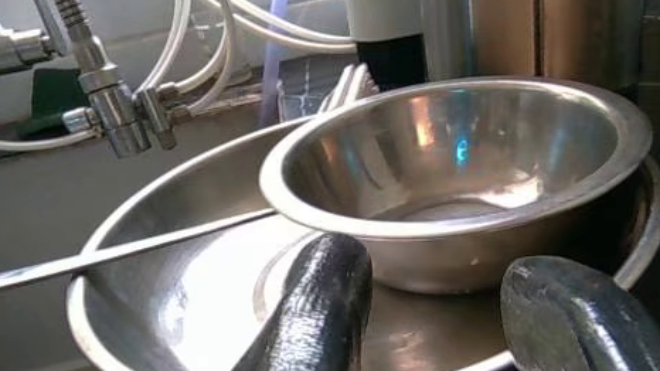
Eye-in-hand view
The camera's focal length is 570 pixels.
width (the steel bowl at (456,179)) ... 103 millimetres
